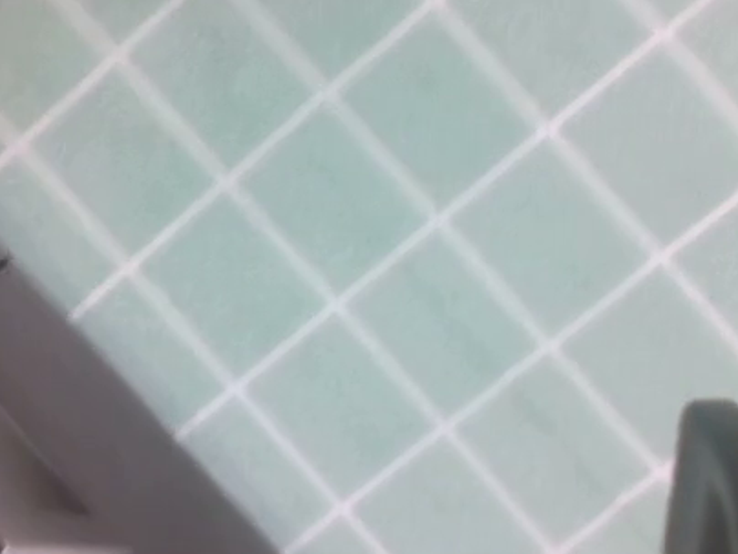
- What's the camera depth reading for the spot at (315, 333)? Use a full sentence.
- The camera is separated from the spot at (315, 333) by 0.327 meters.
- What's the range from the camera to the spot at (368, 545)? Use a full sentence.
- The estimated depth of the spot at (368, 545) from the camera is 0.331 meters.
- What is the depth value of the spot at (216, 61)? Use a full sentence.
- The spot at (216, 61) appears at a camera distance of 0.321 meters.
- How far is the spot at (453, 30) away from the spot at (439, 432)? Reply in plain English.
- Straight-line distance, the spot at (453, 30) to the spot at (439, 432): 0.117 meters.
